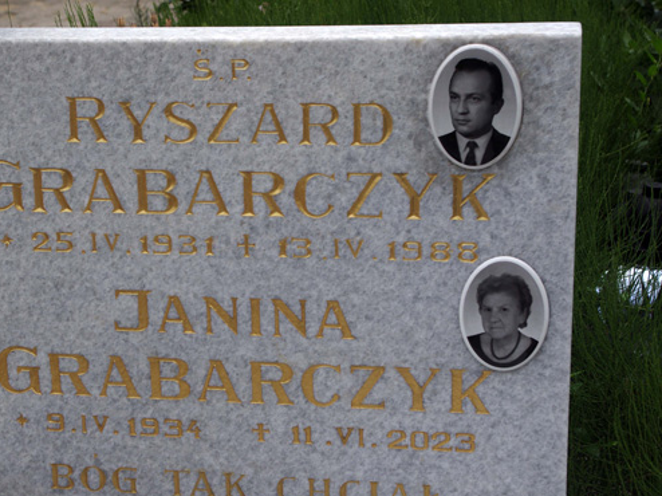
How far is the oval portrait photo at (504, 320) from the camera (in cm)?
174.1
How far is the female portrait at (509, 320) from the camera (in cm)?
174.1
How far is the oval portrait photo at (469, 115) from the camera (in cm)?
167.8
